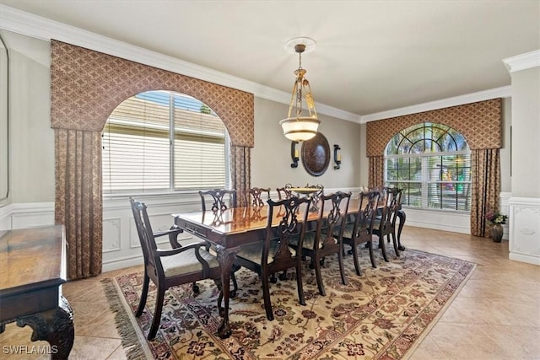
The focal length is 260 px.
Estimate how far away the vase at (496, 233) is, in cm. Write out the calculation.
Edge pixels: (496, 224), (496, 242)
Physical size ~ 32.2 cm
Apparent size = 242 - 224 = 18 px
Depth = focal length * physical size / apparent size = 260 * 32.2 / 18 = 465.1 cm
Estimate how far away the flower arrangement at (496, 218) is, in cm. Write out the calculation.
Edge pixels: (485, 218), (507, 218)
Physical size ~ 38.7 cm
Apparent size = 507 - 485 = 22 px
Depth = focal length * physical size / apparent size = 260 * 38.7 / 22 = 457.4 cm
